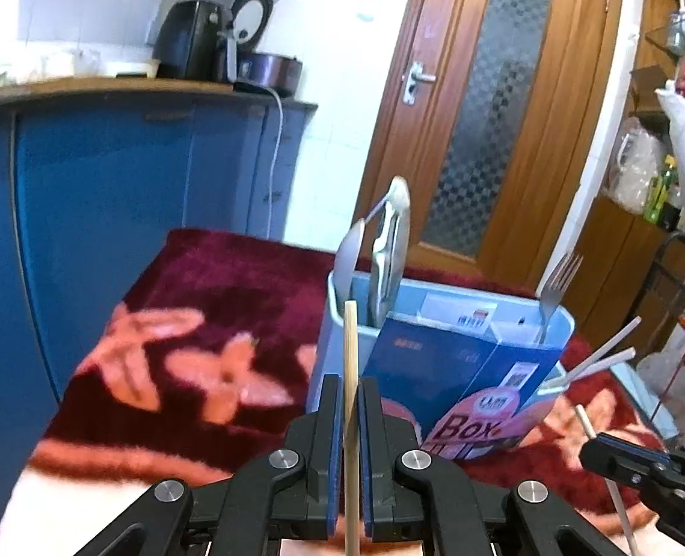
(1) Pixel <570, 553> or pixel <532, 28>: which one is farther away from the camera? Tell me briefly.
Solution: Pixel <532, 28> lies farther out.
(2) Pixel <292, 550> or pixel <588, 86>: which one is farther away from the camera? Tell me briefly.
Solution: Pixel <588, 86> lies farther out.
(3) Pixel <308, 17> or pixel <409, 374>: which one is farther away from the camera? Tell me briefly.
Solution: Pixel <308, 17> lies farther out.
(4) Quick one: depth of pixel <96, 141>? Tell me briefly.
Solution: Roughly 50.7 cm from the viewpoint.
